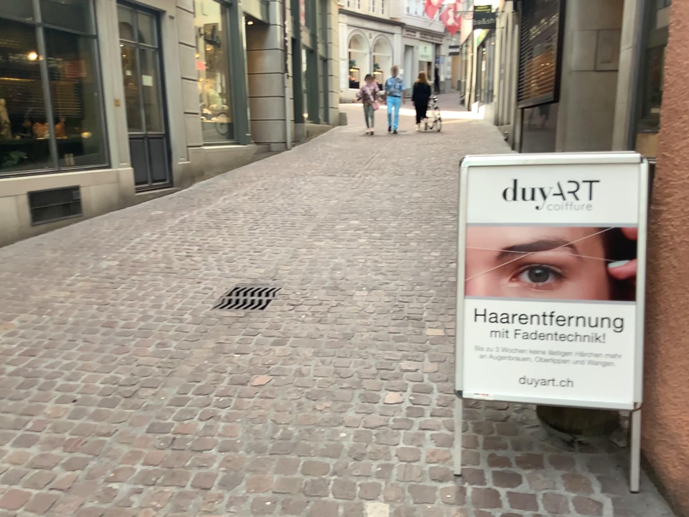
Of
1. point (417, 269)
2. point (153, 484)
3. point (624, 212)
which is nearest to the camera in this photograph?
point (624, 212)

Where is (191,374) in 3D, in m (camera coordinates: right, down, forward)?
(-0.77, 0.60, 2.97)

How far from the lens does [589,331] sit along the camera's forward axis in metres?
2.01

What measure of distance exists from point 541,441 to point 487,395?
40 centimetres

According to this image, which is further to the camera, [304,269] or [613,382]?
[304,269]

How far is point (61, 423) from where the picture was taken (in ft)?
8.44

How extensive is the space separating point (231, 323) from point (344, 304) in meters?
0.76

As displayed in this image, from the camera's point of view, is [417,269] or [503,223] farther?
[417,269]

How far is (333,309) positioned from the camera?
12.3 ft

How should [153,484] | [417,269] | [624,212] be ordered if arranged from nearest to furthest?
[624,212] → [153,484] → [417,269]

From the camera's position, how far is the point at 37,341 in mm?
3369

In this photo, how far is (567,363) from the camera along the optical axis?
2.03 metres

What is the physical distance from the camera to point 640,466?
2.02 metres

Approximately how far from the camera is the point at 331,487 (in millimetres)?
2078

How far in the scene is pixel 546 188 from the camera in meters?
2.04

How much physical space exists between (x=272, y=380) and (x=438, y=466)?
1.03 meters

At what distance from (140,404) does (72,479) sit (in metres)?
0.53

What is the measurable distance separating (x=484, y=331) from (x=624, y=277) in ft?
1.68

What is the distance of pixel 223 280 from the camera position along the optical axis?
4.43 meters

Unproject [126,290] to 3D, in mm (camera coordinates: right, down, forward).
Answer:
(-1574, 238, 4234)

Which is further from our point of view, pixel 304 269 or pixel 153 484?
pixel 304 269

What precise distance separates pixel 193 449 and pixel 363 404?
30.3 inches

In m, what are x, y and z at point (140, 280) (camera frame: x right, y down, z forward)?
(-1.56, 0.17, 4.47)
